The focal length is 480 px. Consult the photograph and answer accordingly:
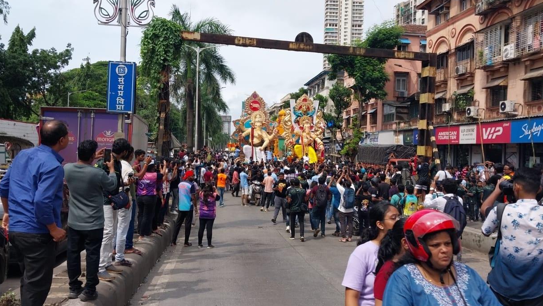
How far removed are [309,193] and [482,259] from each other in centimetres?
491

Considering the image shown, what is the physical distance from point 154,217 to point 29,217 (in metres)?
6.07

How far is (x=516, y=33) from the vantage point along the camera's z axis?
22127 millimetres

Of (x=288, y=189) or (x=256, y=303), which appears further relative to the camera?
(x=288, y=189)

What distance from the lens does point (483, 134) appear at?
81.8 feet

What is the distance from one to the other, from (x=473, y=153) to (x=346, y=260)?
20.2m

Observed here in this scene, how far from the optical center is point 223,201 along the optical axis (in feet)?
66.0

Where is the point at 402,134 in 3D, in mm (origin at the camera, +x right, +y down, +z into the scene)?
(10217, -1445, 37041)

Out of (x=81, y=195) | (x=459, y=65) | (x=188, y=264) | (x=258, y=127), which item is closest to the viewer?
(x=81, y=195)

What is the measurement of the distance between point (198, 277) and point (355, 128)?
119 ft

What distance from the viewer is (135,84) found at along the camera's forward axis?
10.1 meters

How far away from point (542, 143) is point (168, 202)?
17082mm

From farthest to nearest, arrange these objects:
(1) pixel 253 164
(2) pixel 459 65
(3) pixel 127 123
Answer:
(2) pixel 459 65
(1) pixel 253 164
(3) pixel 127 123

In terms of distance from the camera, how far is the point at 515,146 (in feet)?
75.7

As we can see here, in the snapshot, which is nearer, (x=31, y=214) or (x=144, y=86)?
(x=31, y=214)

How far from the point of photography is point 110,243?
19.5 feet

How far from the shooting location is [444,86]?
30.6 metres

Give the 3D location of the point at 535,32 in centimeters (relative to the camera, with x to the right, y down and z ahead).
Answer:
(1163, -531, 2088)

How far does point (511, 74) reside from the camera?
2311 centimetres

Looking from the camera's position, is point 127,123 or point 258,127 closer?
point 127,123

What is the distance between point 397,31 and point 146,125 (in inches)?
1013

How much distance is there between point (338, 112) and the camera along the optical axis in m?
46.5

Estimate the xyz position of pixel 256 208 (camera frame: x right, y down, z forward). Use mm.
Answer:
(-553, 2121, 18199)
